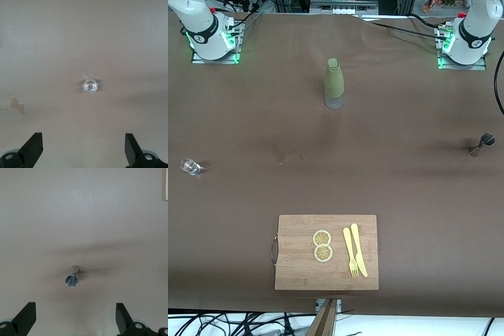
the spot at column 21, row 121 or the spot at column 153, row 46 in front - The spot at column 153, row 46
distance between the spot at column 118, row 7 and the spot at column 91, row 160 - 634 millimetres
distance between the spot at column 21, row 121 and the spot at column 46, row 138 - 129 millimetres
